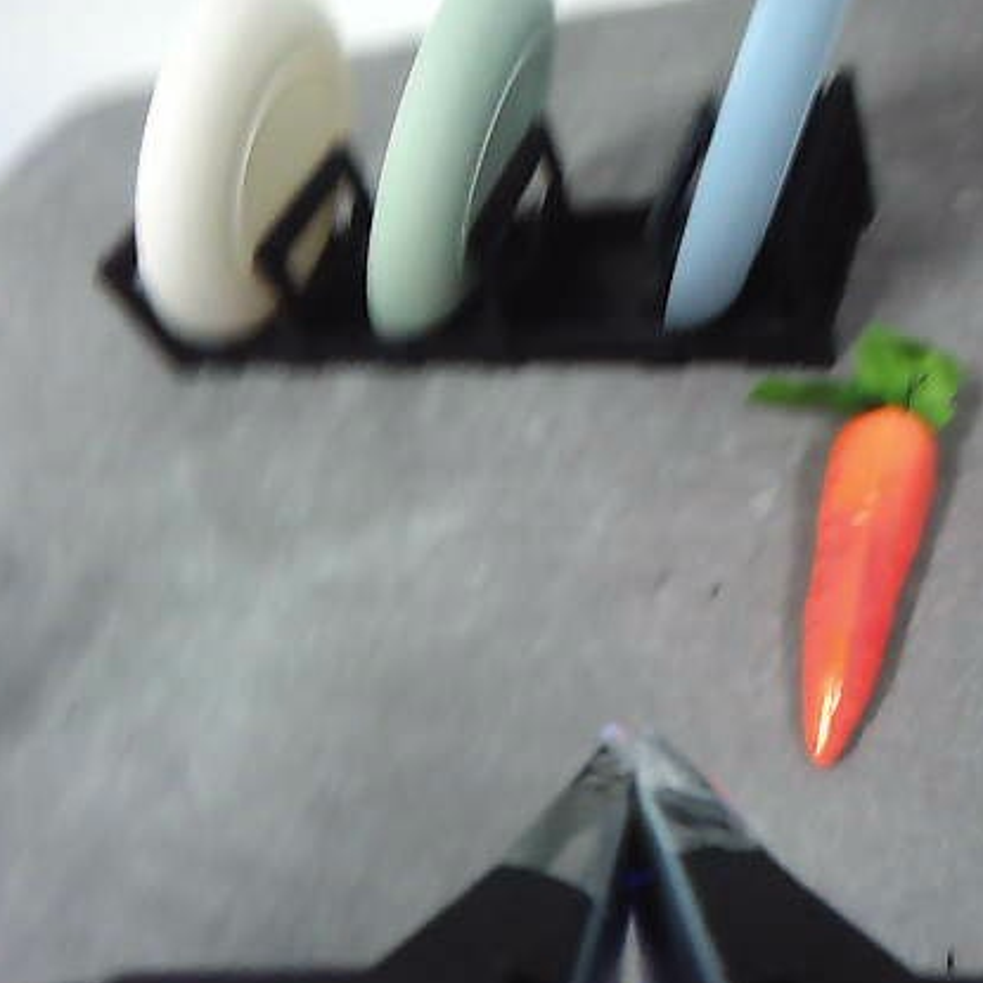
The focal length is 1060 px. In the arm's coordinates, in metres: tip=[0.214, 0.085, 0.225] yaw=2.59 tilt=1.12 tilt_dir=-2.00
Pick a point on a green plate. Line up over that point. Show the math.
Green plate: at (455, 157)
Going straight down, the gripper lands: below the picture
Offset right in the picture ≈ -0.094 m
Offset up in the picture ≈ 0.341 m
Picture right, in the arm's axes = (cos(yaw), sin(yaw)) = (cos(2.59), sin(2.59)) = (-0.852, 0.524)
Picture up, in the arm's axes = (-sin(yaw), cos(yaw)) = (-0.524, -0.852)
Move = offset right × picture right + offset up × picture up = -0.094 × (-0.852, 0.524) + 0.341 × (-0.524, -0.852) = (-0.099, -0.340) m
Goal = tip + move = (0.214, 0.085) + (-0.099, -0.340) = (0.115, -0.255) m
Distance to move = √((-0.099)² + (-0.340)²) = 0.354 m
Lined up already (within 0.02 m)? 0.354 ≥ 0.02, so no
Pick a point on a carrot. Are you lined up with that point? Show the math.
Carrot: at (868, 564)
Going straight down, the gripper lands: below the picture
Offset right in the picture ≈ 0.041 m
Offset up in the picture ≈ 0.181 m
Picture right, in the arm's axes = (cos(yaw), sin(yaw)) = (cos(2.59), sin(2.59)) = (-0.852, 0.524)
Picture up, in the arm's axes = (-sin(yaw), cos(yaw)) = (-0.524, -0.852)
Move = offset right × picture right + offset up × picture up = 0.041 × (-0.852, 0.524) + 0.181 × (-0.524, -0.852) = (-0.130, -0.133) m
Goal = tip + move = (0.214, 0.085) + (-0.130, -0.133) = (0.084, -0.048) m
Distance to move = √((-0.130)² + (-0.133)²) = 0.186 m
Lined up (within 0.02 m)? 0.186 ≥ 0.02, so no
